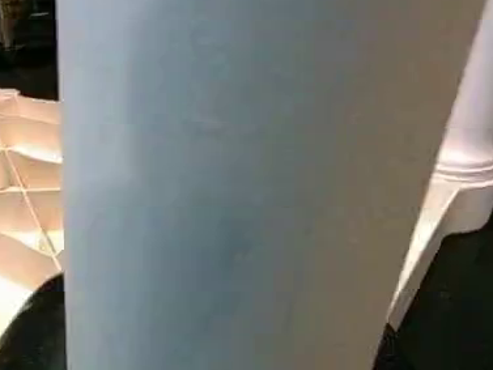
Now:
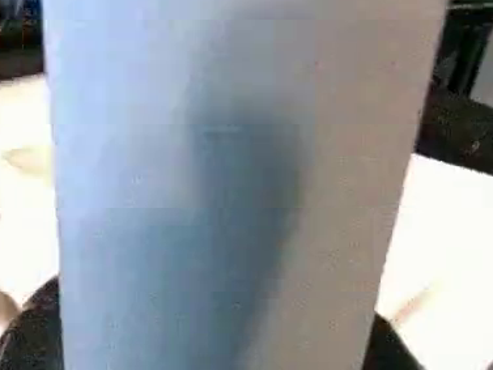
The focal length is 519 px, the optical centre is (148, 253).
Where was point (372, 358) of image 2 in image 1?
on the gripper
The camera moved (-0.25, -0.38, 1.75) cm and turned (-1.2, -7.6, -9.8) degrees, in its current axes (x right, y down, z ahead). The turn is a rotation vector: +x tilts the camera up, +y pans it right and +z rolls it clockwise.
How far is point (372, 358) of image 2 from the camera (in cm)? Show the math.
Same point in image 1: it moves with the camera, so can't triangulate
Depth ≈ 7.4 cm
